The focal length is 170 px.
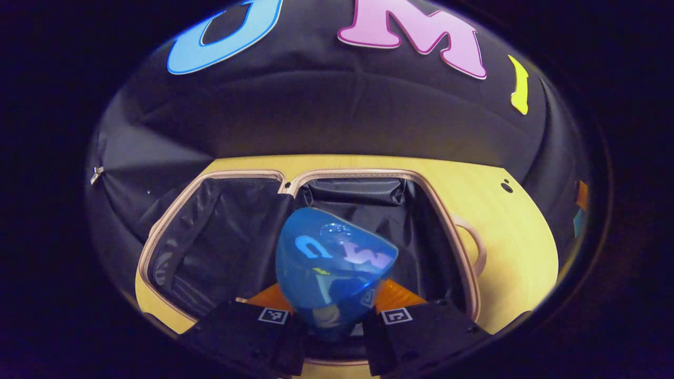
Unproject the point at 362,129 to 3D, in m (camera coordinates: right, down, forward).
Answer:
(0.060, -0.169, 0.364)

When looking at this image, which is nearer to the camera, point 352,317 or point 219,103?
point 352,317

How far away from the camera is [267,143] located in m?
0.41

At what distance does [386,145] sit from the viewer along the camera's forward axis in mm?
406

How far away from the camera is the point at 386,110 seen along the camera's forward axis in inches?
12.17

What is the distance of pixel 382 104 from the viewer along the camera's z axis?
0.975ft

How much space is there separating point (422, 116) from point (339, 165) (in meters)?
0.25

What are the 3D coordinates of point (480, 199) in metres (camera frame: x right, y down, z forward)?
(0.381, 0.021, 0.324)

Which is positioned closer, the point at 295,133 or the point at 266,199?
the point at 266,199

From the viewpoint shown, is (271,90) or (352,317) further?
(271,90)

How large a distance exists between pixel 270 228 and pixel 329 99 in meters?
0.29

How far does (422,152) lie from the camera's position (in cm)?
42.0

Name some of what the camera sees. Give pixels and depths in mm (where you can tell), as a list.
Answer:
- open suitcase (447, 221): 189 mm
- glossy blue cap (331, 262): 90 mm
- pale pink handle (482, 257)
- light wooden table (521, 247)

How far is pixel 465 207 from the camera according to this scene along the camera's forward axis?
1.003 ft

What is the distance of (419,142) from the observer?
1.264ft

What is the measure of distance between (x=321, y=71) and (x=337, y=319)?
37.1 cm

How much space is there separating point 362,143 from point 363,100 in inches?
5.40

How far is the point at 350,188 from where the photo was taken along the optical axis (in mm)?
294
